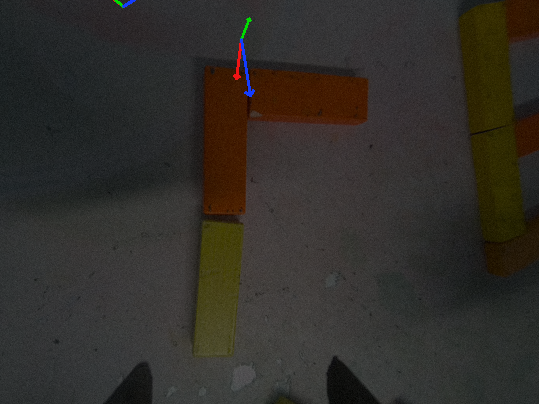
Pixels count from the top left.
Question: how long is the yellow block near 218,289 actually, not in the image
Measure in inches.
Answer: 3.5 inches.

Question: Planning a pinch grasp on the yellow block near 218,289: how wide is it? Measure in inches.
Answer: That'd be about 1.1 inches.

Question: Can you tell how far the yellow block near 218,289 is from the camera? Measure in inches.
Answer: About 7.1 inches from the camera.

